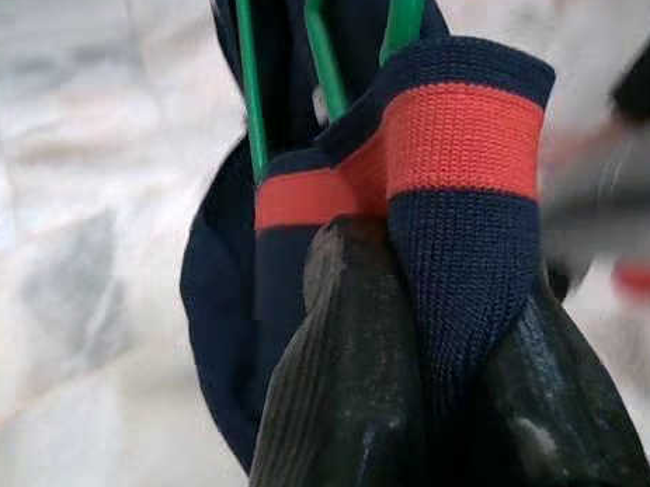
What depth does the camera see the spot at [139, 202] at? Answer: 982 mm
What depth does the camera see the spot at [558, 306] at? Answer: 64 mm
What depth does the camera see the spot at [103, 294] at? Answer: 930 mm
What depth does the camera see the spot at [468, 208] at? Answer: 64 mm
